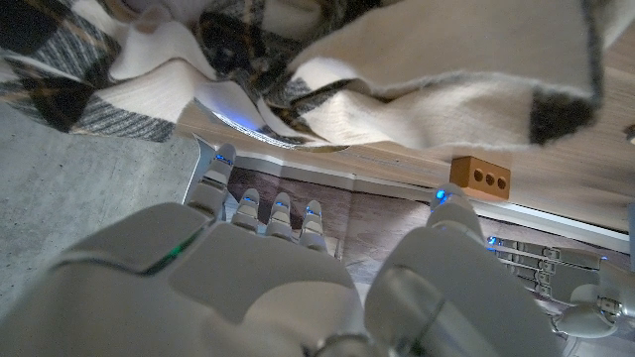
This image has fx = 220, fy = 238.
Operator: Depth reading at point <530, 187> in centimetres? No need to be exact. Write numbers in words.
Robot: Forty-six centimetres.
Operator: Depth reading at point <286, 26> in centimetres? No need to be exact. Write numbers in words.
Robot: Thirteen centimetres.
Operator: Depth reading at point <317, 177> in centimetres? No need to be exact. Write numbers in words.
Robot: Seventy-two centimetres.
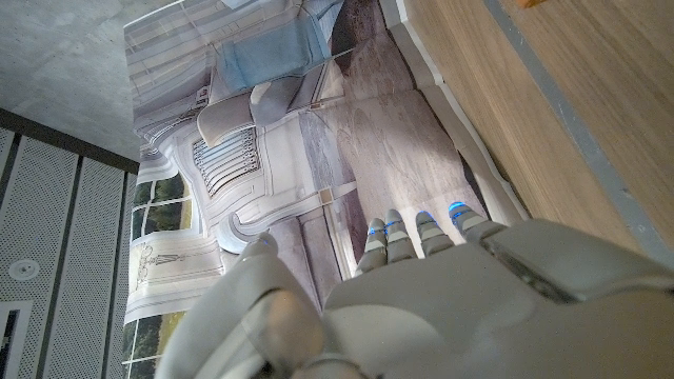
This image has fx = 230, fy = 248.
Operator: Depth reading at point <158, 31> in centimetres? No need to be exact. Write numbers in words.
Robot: Seventy-six centimetres.
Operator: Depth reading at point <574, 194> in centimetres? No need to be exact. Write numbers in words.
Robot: Twenty-two centimetres.
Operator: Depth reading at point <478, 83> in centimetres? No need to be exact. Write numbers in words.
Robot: Thirty-four centimetres.
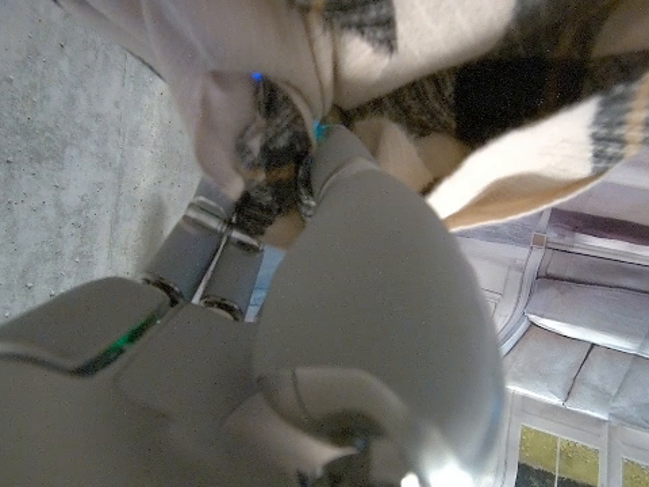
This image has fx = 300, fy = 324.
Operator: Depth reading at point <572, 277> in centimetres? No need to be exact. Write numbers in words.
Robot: Fifty-nine centimetres.
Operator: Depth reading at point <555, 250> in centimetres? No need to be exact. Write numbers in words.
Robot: Fifty-eight centimetres.
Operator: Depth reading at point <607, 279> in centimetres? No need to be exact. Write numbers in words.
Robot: Sixty centimetres.
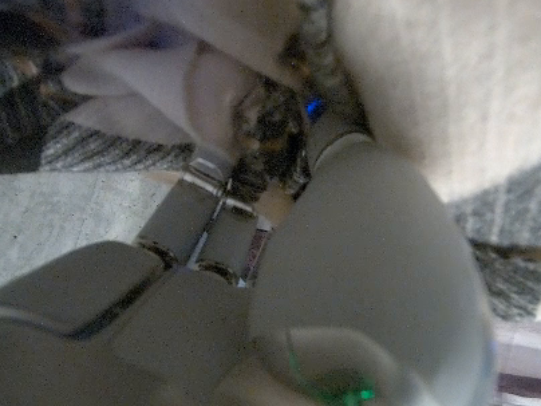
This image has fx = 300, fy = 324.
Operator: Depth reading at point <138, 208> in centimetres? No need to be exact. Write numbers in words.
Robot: Seventy-six centimetres.
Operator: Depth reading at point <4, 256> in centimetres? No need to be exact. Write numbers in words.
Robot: Forty-six centimetres.
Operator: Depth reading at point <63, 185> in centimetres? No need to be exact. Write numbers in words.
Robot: Fifty-four centimetres.
